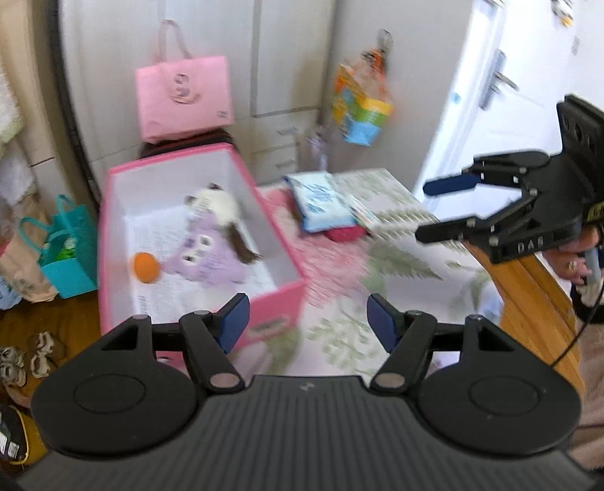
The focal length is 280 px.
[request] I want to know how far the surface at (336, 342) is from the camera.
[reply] Looks like 0.34 meters.
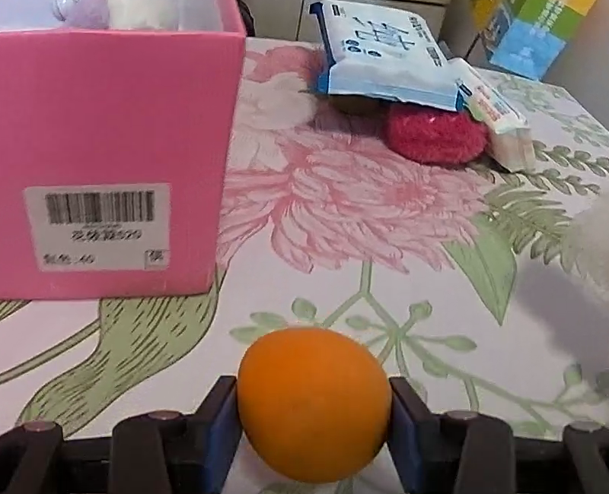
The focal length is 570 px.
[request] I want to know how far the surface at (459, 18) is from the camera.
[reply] Looks like 1.16 meters.
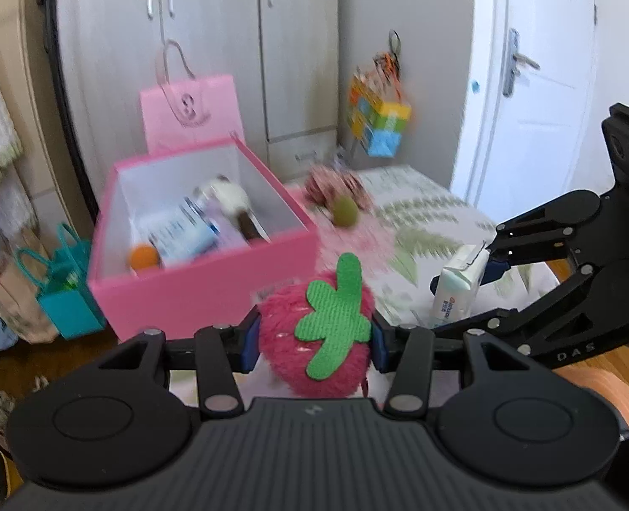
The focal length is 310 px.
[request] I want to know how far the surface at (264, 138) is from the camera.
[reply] Looks like 1.18 meters.
